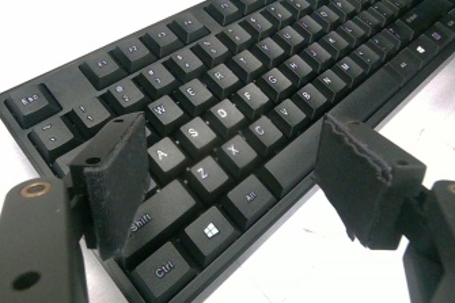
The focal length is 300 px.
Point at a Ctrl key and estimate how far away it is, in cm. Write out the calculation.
Location: (163, 273)
Opposite edges: (142, 293), (182, 257)
Size in pixels = √((182 − 142)² + (293 − 257)²) = 54 px
Physical size ≈ 2.0 cm
Distance from the camera = focal length × physical size / size in pixels = 300 × 2.0 / 54 = 11.1 cm
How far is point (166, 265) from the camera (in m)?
0.114
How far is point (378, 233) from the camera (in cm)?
8.2
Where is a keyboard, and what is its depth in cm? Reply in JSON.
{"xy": [235, 72], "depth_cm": 16.3}
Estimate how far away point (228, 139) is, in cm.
14.6
